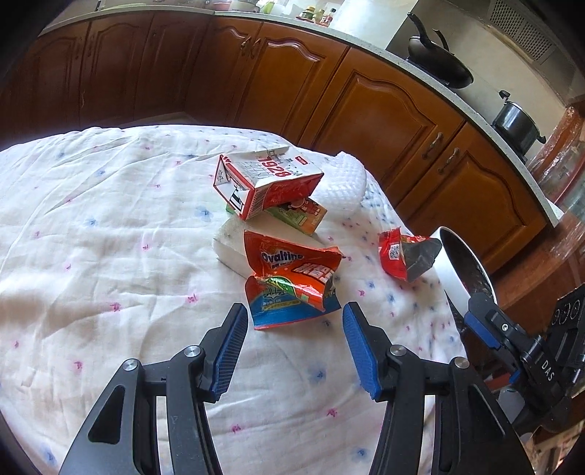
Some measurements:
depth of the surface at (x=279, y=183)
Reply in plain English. About 167 mm.
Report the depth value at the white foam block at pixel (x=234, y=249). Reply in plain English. Around 156 mm.
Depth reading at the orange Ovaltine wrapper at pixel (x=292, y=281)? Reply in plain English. Approximately 120 mm.
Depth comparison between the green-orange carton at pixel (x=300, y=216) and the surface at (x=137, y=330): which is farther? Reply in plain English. That's the green-orange carton at pixel (x=300, y=216).
